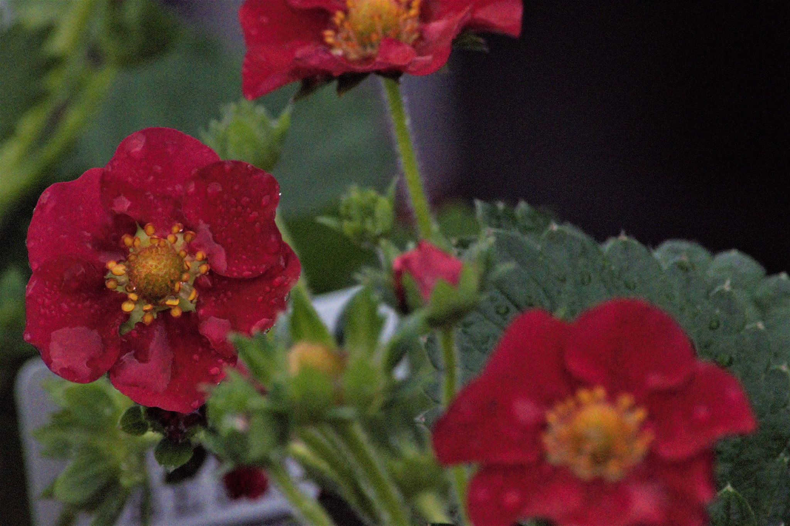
### Tell me how far into the scene the strawberry blossom center disc at [596, 434] sits, measured from the camera. Roughly is fine.
154 mm

### Tell me how far into the scene the spot at pixel [404, 415] sits, measured from the camera. Roughly is fine.
157 mm

### Tell me how far into the scene the partially open red bloom at [155, 267] sits, measured from the camera. Roughly is fine.
187 mm

### Tell me how far into the scene the green stem at [408, 158] sits, measured from the camera. Roughly is fine.
205 mm

### Tell me how far into the scene the red petal with water beads at [507, 397] sits, measured from the camera. Roughly is fine.
151 mm

